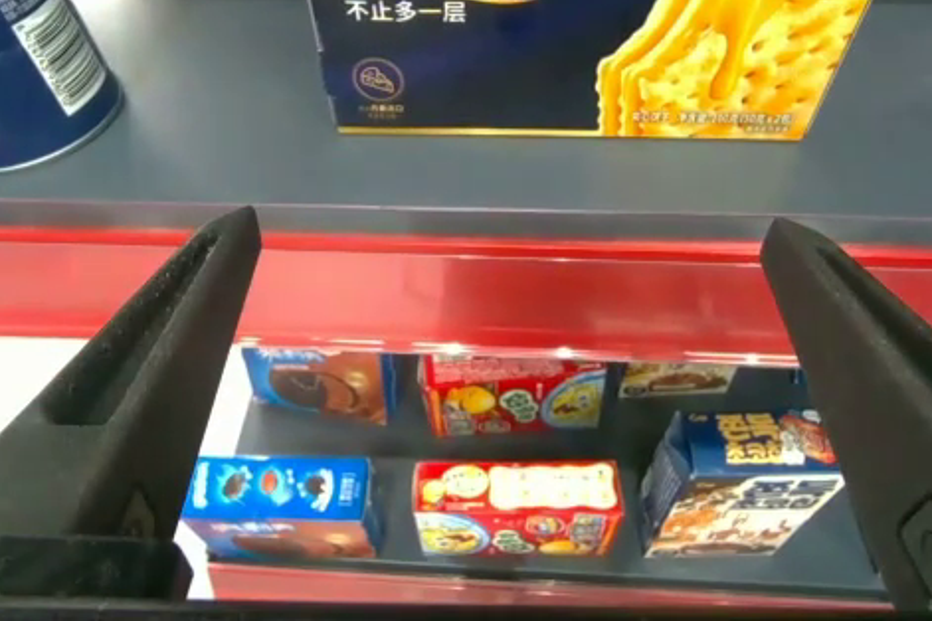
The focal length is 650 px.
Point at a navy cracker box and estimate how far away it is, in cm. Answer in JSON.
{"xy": [519, 20], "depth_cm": 17.8}
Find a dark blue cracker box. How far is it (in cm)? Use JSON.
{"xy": [276, 509], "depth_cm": 43.1}
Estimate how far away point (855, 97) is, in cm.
22.2
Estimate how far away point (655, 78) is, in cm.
19.0
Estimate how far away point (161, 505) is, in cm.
8.5
